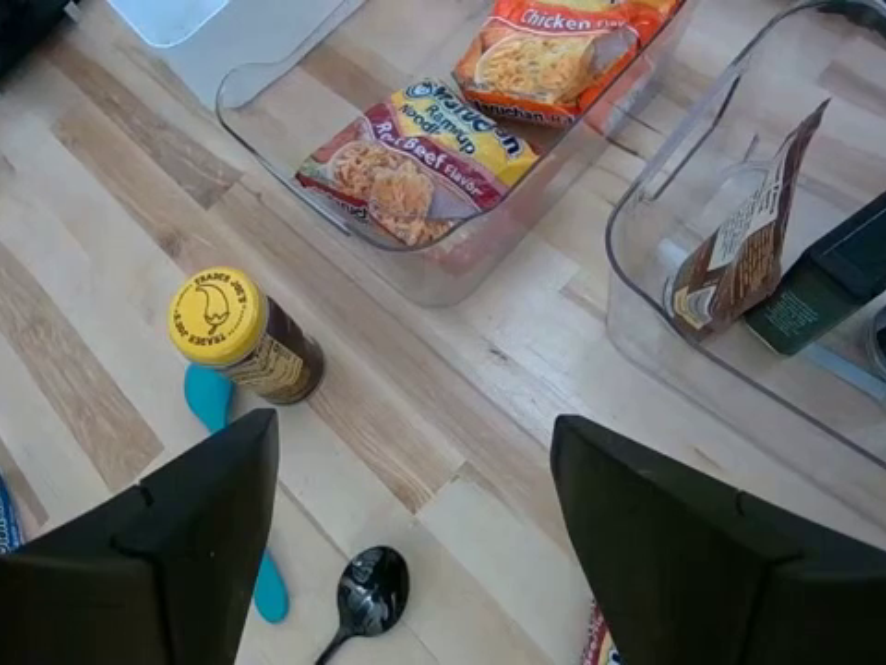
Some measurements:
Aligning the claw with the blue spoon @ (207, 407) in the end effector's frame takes 10.9 cm left and 12.0 cm down.
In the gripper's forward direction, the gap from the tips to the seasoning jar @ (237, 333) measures 17.0 cm.
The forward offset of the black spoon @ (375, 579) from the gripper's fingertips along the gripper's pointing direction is 15.2 cm.
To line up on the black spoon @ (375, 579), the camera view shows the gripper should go down.
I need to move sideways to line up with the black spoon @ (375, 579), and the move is 0.4 cm left.
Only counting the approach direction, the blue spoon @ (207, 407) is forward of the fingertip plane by 24.5 cm.
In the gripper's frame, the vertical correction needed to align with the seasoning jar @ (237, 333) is 4.3 cm down.
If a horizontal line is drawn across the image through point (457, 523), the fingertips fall above it.
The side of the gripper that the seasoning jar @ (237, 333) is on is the left.
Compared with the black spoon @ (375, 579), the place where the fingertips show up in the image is higher.
